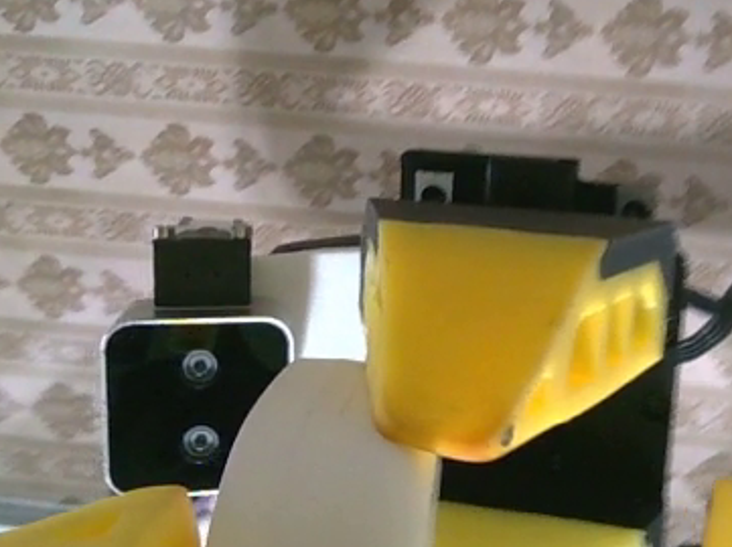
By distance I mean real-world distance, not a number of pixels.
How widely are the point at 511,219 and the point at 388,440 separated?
1.99 inches

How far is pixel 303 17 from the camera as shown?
2.222ft

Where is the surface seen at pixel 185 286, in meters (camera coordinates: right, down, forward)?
(-0.042, 0.003, 0.191)

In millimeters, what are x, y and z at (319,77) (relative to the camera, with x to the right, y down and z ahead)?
(-40, -172, 694)

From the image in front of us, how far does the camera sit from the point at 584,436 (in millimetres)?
165

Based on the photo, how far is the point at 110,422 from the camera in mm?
183

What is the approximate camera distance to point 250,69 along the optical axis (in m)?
0.703

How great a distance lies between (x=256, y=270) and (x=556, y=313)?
0.106 metres

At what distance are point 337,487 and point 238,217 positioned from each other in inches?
26.74

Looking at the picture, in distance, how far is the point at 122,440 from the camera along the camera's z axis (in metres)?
0.183

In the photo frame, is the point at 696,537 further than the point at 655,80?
Yes

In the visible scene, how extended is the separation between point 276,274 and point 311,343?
1.9 cm

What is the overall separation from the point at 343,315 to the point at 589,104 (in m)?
0.525

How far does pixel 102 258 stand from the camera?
0.802m

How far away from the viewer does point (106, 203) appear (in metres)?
0.778

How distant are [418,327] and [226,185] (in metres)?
0.664

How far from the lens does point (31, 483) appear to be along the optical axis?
3.032ft

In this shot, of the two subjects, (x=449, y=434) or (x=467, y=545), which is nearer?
(x=449, y=434)

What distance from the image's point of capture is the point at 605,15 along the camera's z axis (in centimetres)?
63.0

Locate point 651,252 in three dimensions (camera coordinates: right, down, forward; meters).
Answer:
(0.045, -0.003, 0.122)

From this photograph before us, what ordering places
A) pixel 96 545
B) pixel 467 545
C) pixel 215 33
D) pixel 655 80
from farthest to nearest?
pixel 215 33
pixel 655 80
pixel 467 545
pixel 96 545

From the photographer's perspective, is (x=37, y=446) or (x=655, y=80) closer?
(x=655, y=80)

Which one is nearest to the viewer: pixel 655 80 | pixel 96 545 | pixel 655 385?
pixel 96 545
